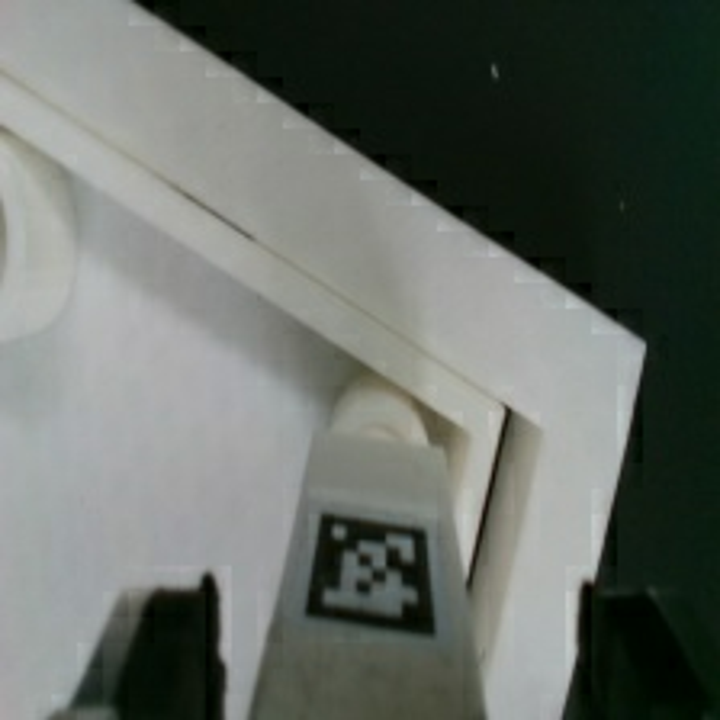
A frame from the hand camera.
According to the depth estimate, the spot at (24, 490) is 0.159 m from the camera.
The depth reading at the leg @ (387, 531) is 0.092 m.
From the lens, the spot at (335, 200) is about 0.126 m away.
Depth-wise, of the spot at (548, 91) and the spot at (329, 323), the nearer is the spot at (329, 323).
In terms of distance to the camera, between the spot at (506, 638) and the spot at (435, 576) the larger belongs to the spot at (506, 638).
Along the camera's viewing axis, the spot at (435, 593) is 0.082 m out.
